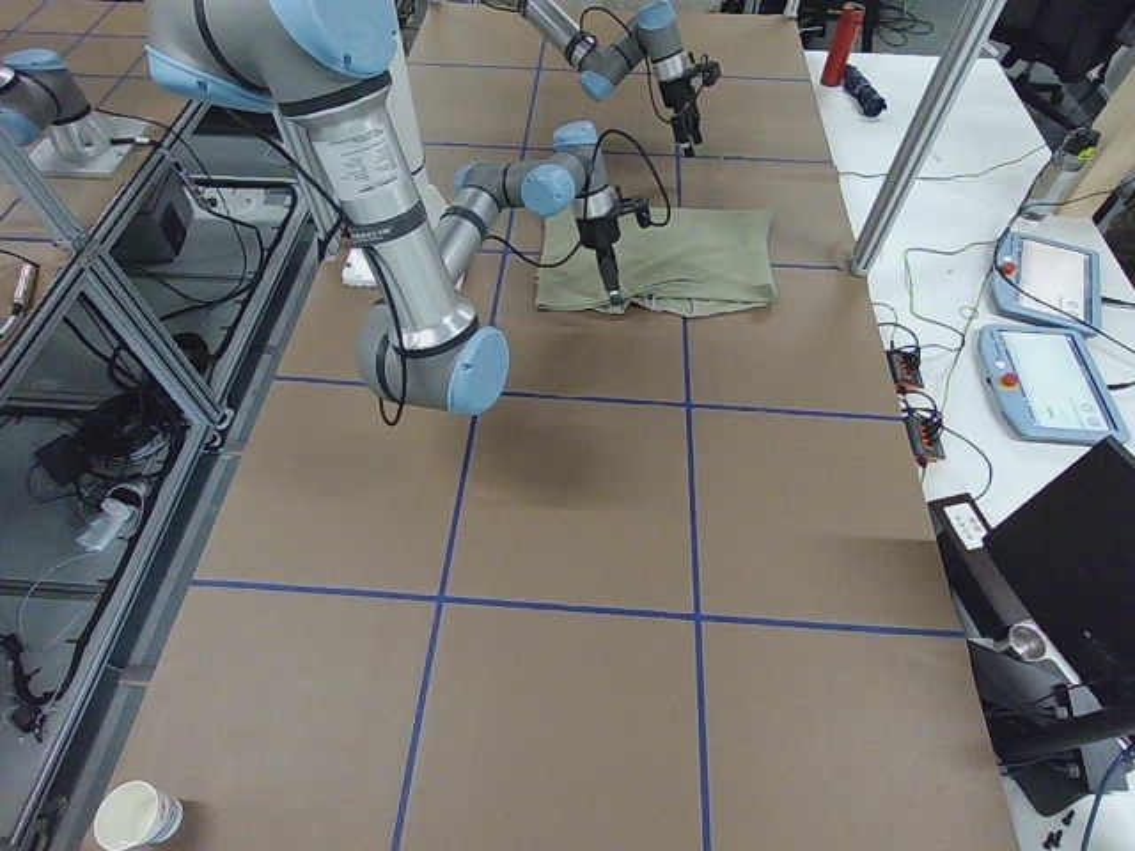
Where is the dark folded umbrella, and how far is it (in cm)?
(871, 101), 196.9 cm
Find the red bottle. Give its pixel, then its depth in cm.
(848, 31), 195.3 cm
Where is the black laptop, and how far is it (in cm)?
(1070, 552), 86.9 cm
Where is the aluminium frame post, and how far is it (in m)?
(914, 167), 1.205 m
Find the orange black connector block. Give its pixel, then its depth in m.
(905, 362), 1.382 m
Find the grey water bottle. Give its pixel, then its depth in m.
(1059, 179), 1.601 m
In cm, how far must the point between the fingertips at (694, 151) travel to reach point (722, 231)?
21.4
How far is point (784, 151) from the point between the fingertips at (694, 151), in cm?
31.6
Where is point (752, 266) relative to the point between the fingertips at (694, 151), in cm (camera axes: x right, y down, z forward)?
10.7, 29.9, -11.2
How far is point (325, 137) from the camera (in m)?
0.648
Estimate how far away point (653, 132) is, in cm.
176.6
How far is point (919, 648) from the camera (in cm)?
97.8
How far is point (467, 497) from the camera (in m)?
1.127
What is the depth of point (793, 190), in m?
1.623
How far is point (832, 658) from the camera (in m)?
0.974
